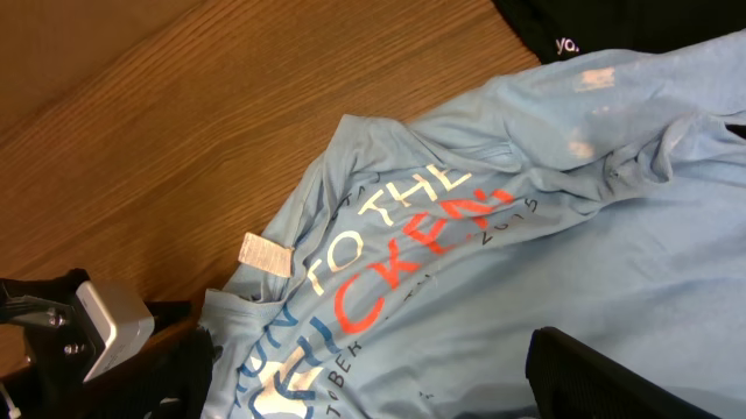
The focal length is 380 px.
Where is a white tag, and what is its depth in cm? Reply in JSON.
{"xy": [265, 255], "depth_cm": 32.3}
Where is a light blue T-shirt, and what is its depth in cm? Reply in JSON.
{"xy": [485, 222], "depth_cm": 29.9}
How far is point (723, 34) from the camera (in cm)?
25.2
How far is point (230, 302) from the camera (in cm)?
32.7
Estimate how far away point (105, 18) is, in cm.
36.0
